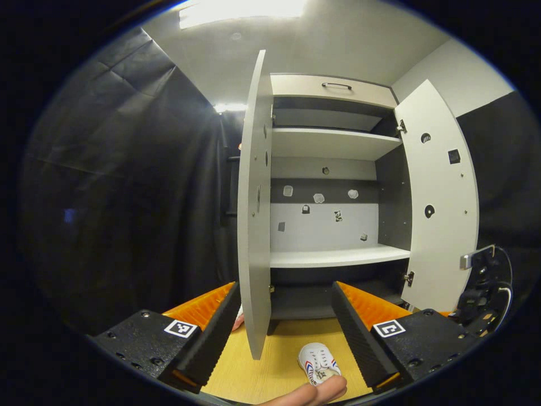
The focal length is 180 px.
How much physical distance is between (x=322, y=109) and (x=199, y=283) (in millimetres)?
1085

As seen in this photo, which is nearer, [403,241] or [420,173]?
[420,173]

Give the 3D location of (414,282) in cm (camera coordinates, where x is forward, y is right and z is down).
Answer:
(36.3, 43.3, 27.9)

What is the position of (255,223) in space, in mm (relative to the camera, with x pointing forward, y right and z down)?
(270, -24, 34)

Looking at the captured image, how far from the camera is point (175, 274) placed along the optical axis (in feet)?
2.249

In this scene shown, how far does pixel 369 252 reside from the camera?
20.84 inches

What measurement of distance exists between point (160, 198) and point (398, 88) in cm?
110.7

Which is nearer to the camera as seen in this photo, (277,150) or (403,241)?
(403,241)

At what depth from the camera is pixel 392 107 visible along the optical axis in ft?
1.505

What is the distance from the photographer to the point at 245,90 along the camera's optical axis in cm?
102.4

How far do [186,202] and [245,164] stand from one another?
72.1 centimetres

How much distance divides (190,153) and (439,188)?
104.6cm

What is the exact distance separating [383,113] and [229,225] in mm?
1010

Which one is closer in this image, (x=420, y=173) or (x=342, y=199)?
(x=420, y=173)

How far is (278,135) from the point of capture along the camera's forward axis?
532 millimetres

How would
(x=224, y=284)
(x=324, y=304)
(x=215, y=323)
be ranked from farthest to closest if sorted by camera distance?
1. (x=224, y=284)
2. (x=324, y=304)
3. (x=215, y=323)

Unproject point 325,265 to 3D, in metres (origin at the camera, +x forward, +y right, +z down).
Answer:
(0.450, 0.148, 0.197)

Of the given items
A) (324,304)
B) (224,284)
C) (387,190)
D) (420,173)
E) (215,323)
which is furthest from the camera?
(224,284)

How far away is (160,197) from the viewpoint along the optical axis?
642mm

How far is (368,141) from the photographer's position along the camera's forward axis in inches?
20.36

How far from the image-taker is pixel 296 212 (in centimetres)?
73.1

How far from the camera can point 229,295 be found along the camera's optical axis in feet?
0.405

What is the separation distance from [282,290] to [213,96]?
4.611 feet
